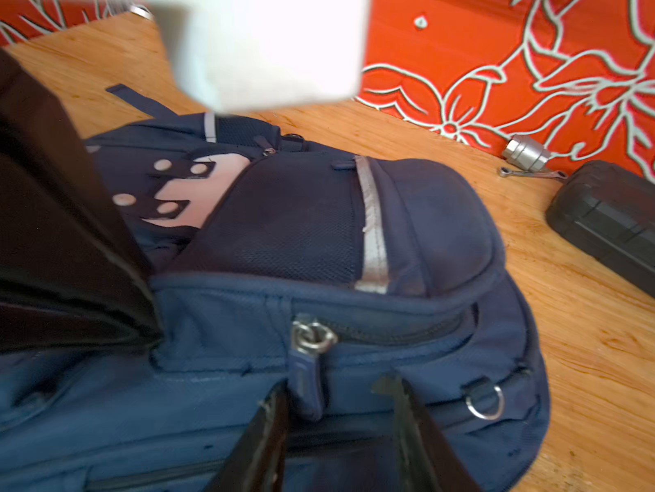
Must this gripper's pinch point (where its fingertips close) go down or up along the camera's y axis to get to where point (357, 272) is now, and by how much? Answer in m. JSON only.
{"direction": "up", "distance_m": 0.039}

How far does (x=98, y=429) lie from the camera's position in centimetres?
10.5

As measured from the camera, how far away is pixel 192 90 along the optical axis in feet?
0.156

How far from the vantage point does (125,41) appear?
1.730 ft

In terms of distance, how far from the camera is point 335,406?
0.105 metres

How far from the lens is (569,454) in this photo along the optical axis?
22.9 cm

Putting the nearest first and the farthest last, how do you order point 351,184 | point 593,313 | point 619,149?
point 351,184 < point 593,313 < point 619,149

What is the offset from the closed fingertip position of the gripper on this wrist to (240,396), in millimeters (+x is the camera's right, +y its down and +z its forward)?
(-36, 4, 9)

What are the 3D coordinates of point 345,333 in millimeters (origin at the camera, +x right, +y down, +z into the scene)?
(6, 27, 91)

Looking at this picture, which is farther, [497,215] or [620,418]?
[497,215]

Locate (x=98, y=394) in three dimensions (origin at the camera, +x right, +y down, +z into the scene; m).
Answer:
(-0.083, 0.051, 0.106)

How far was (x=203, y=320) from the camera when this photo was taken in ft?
0.325

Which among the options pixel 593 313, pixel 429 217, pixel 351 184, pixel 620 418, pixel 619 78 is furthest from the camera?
pixel 619 78

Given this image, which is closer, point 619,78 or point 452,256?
point 452,256

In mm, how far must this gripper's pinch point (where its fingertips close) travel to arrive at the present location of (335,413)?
16

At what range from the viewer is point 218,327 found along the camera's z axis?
10.0 centimetres

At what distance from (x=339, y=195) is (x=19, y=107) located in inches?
4.79

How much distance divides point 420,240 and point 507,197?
39.4 centimetres

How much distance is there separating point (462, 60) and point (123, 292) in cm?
54.7

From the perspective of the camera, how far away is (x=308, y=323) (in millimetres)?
90

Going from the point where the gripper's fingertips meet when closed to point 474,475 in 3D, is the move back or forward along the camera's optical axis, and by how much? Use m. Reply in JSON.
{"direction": "forward", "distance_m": 0.037}

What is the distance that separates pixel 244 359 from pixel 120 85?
520 millimetres

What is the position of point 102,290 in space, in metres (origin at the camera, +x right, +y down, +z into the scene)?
(-0.060, 0.011, 0.078)

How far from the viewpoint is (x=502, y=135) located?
0.483 meters

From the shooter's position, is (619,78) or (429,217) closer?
(429,217)

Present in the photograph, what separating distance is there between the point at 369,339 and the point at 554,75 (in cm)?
53.7

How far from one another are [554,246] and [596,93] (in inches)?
9.54
